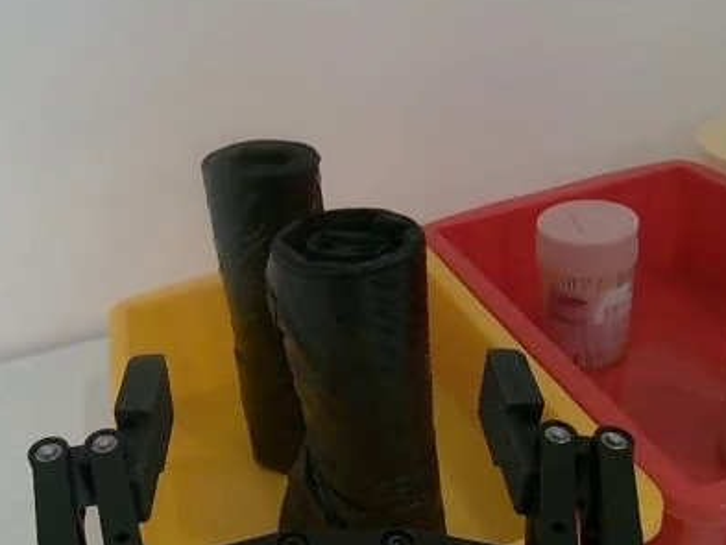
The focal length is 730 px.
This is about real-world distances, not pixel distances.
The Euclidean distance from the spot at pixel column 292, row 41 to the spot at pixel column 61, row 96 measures 14 centimeters.
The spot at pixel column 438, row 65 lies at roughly 50 centimeters from the camera.
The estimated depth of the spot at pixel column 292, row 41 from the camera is 45 centimeters.
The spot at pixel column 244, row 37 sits 44 centimeters from the camera.
